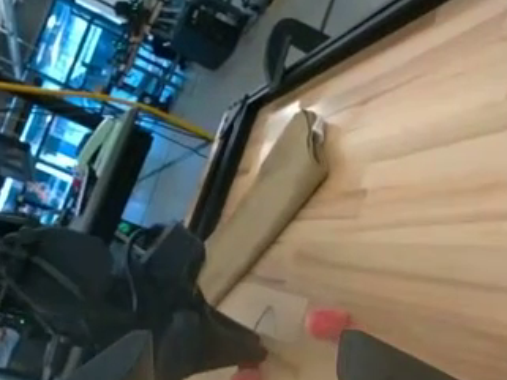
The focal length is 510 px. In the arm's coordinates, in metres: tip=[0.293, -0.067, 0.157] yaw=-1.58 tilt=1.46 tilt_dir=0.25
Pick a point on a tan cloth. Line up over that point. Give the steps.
Tan cloth: pixel (294, 167)
Spot straight below the gripper: right of the picture
Offset right in the picture ≈ -0.106 m
Offset up in the picture ≈ 0.383 m
Picture right, in the arm's axes = (cos(yaw), sin(yaw)) = (cos(-1.58), sin(-1.58)) = (-0.009, -1.000)
Picture up, in the arm's axes = (-sin(yaw), cos(yaw)) = (1.000, -0.009)
Move = offset right * picture right + offset up * picture up = -0.106 * (-0.009, -1.000) + 0.383 * (1.000, -0.009) = (0.384, 0.103) m
Target = tip + move = (0.293, -0.067) + (0.384, 0.103) = (0.677, 0.036) m
Distance to move = sqrt(0.384^2 + 0.103^2) = 0.398 m
Lined up before the move (within 0.02 m)? 0.398 >= 0.02, so no
